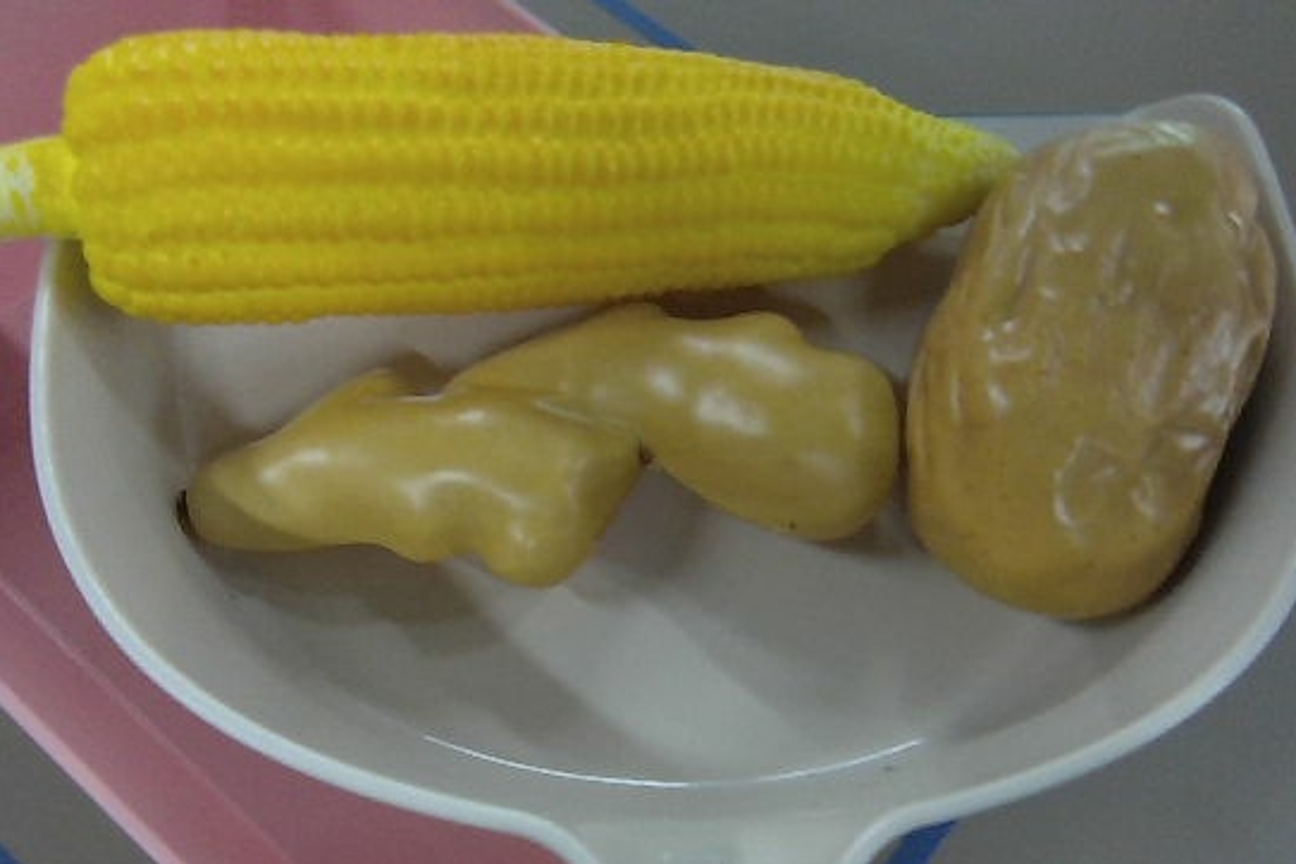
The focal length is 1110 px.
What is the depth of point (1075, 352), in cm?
17.2
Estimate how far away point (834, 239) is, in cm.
19.8
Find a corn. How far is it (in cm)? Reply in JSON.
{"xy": [244, 177], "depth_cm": 16.5}
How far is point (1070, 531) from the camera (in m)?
0.174
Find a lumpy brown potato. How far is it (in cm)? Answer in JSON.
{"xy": [1091, 347], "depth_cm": 17.1}
